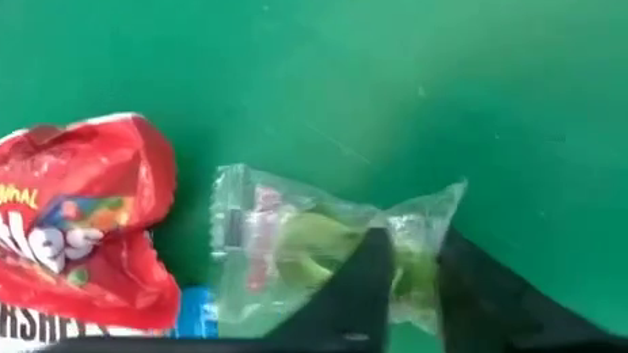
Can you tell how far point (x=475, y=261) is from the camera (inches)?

3.2

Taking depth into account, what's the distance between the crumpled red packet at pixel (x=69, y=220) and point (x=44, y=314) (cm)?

4.4

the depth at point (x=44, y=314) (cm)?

12.4

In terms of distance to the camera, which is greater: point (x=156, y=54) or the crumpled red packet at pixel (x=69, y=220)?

point (x=156, y=54)

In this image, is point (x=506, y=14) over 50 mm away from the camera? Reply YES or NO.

YES.

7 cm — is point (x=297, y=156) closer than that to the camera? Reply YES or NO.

NO.

